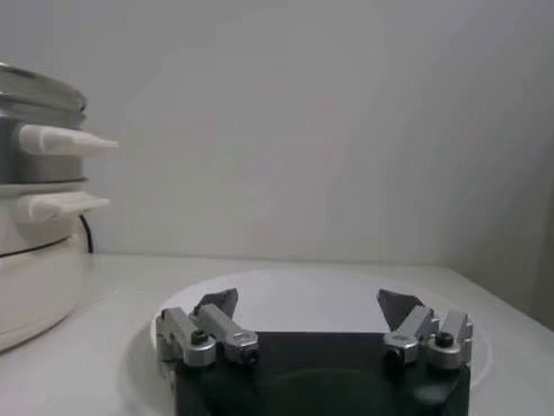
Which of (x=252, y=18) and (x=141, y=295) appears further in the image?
(x=252, y=18)

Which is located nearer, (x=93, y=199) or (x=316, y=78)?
(x=93, y=199)

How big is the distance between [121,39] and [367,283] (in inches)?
22.73

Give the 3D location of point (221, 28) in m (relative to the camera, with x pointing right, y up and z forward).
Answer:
(-0.095, 0.309, 0.640)

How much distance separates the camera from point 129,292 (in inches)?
19.58

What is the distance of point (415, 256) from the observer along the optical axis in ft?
2.282

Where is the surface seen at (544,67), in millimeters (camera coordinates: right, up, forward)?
(480, 252, 639)

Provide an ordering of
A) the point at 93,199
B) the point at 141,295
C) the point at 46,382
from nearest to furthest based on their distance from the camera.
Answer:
1. the point at 46,382
2. the point at 93,199
3. the point at 141,295

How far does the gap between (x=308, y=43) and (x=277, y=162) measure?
21.2 centimetres

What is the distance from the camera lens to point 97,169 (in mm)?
675

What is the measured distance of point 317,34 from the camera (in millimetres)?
636

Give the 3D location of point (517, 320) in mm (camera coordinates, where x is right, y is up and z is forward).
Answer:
(296, -138, 440)

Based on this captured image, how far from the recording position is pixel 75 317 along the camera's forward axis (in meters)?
0.414

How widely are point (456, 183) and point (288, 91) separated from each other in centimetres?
35.4

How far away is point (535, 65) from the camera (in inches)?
25.14

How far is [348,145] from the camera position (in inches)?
26.16

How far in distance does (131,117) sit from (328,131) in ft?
1.150

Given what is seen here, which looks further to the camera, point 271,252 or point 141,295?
point 271,252

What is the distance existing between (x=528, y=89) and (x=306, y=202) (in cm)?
45.1

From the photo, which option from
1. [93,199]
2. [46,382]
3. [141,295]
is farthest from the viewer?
[141,295]

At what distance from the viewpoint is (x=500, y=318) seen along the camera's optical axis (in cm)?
44.7

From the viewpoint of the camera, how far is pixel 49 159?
1.124 ft

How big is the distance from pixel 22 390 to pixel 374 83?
0.627 metres
